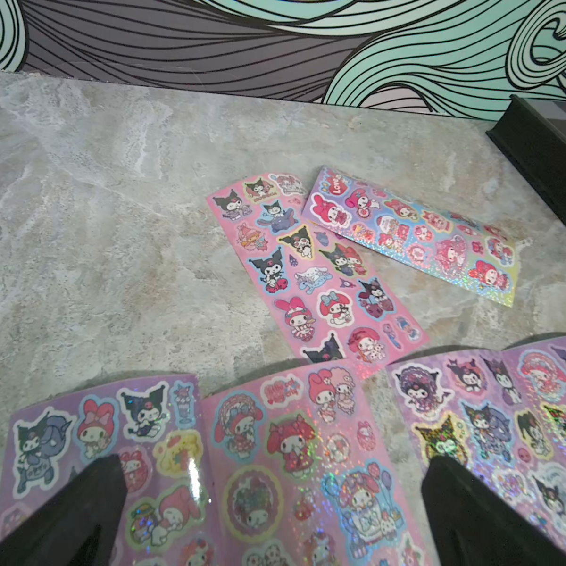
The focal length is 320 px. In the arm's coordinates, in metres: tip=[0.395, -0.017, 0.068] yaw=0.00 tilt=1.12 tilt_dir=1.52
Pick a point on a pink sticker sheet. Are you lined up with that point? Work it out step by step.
Pink sticker sheet: pixel (309, 496)
Going straight down, the gripper lands at: (257, 494)
Offset right in the picture ≈ 0.025 m
Offset up in the picture ≈ 0.000 m
Picture right, in the arm's axes = (cos(yaw), sin(yaw)) = (cos(0.00), sin(0.00)) = (1.000, 0.000)
Picture up, in the arm's axes = (-sin(yaw), cos(yaw)) = (0.000, 1.000)
Move = offset right × picture right + offset up × picture up = 0.025 × (1.000, 0.000) + 0.000 × (0.000, 1.000) = (0.025, 0.000) m
Target = tip + move = (0.395, -0.017) + (0.025, 0.000) = (0.420, -0.017) m
Distance to move = √(0.025² + 0.000²) = 0.025 m
Lined up (within 0.02 m)? 0.025 ≥ 0.02, so no
